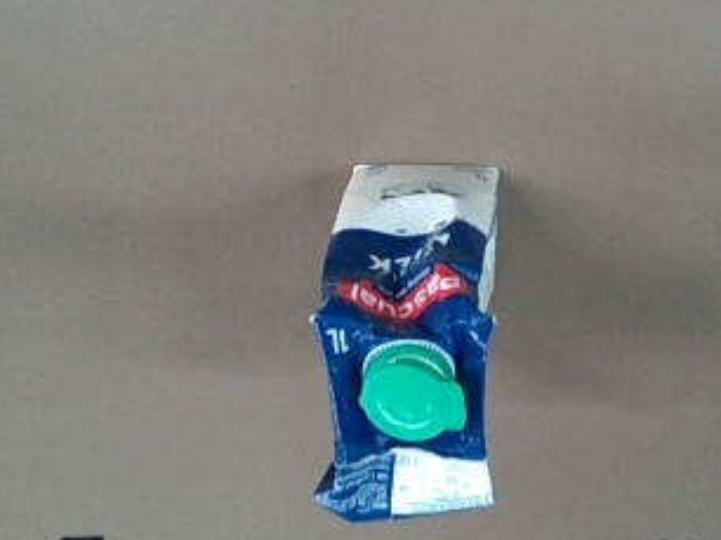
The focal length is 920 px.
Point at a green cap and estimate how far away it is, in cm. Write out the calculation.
Position in the image: (411, 397)
Opposite edges: (395, 342), (423, 440)
Size in the image = sqrt((423 - 395)^2 + (440 - 342)^2) = 102 px
True size ≈ 3.4 cm
Depth = focal length * true size / size in the image = 920 * 3.4 / 102 = 30.7 cm
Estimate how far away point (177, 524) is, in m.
0.552
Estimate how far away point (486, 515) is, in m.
0.540
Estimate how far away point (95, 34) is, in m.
0.452
